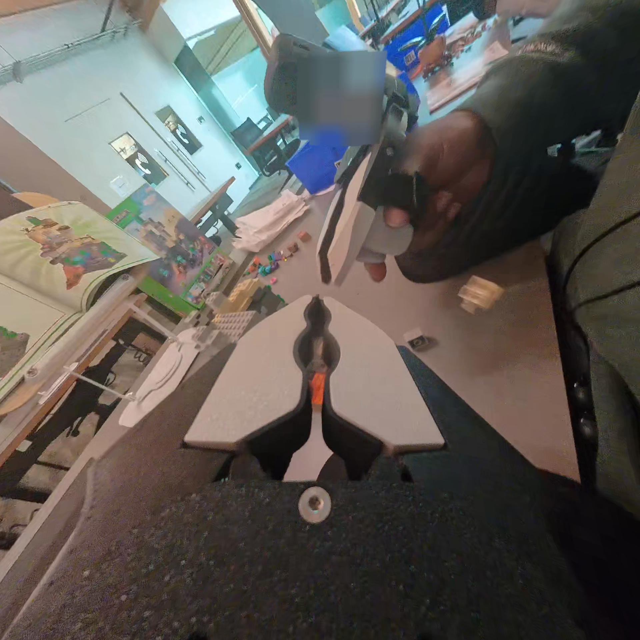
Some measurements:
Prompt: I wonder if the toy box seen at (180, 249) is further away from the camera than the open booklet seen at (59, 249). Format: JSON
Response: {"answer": true}

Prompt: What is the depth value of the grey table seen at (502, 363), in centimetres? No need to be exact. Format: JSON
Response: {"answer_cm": 20}

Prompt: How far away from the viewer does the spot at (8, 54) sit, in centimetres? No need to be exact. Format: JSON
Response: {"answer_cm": 333}

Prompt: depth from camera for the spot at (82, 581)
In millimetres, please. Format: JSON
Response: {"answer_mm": 40}

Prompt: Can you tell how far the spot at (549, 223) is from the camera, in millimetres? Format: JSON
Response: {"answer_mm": 241}

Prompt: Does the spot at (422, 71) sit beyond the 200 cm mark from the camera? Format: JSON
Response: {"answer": false}

